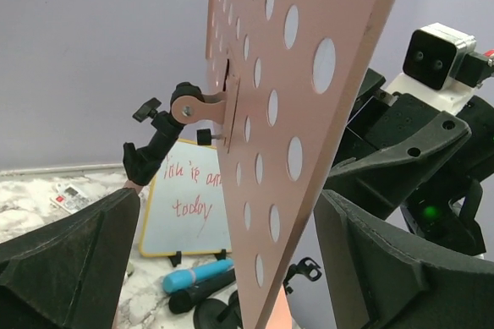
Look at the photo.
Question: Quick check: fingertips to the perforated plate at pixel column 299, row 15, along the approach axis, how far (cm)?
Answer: 4.6

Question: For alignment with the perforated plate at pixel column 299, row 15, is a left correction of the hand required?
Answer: no

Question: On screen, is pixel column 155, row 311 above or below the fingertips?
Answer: below

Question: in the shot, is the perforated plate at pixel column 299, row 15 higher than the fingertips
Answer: yes

